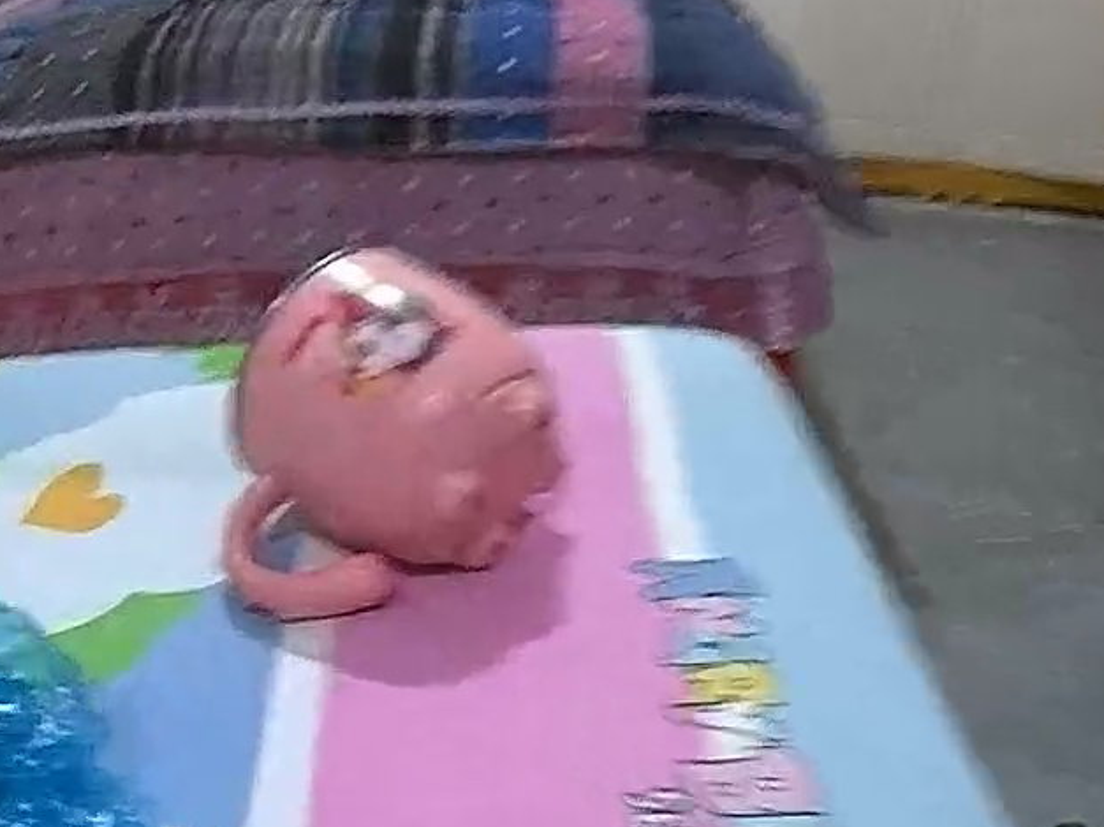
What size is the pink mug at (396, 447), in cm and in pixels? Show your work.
Physical size ≈ 9.3 cm
Edges: (387, 598), (408, 261)
Size in pixels = √((408 − 387)² + (598 − 261)²) = 338 px
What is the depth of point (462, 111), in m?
0.946
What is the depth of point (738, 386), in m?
0.406
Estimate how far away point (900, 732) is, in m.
0.261
